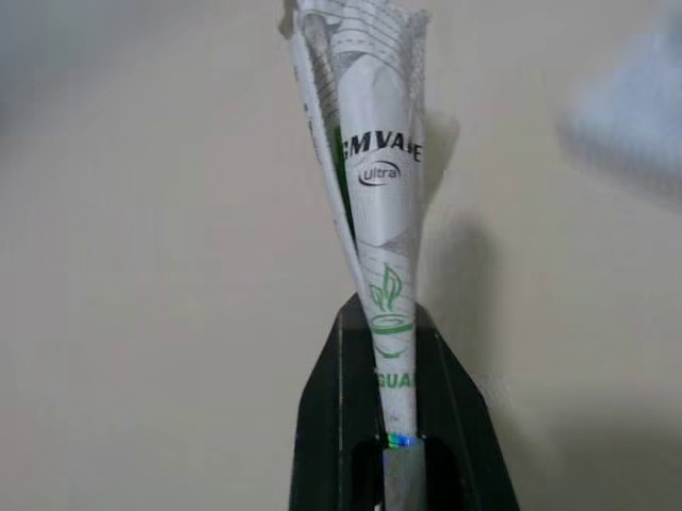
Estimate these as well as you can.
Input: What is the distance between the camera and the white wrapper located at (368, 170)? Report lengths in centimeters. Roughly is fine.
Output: It's roughly 8 centimeters from the lens.
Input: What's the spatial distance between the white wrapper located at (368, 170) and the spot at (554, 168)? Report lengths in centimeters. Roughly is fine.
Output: Close to 13 centimeters.
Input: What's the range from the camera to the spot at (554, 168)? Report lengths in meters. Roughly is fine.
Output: It's about 0.18 meters away.
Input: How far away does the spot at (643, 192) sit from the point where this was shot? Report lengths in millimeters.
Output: Looks like 155 millimeters.
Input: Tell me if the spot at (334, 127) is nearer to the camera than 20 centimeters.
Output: yes
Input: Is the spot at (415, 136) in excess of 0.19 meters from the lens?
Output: no
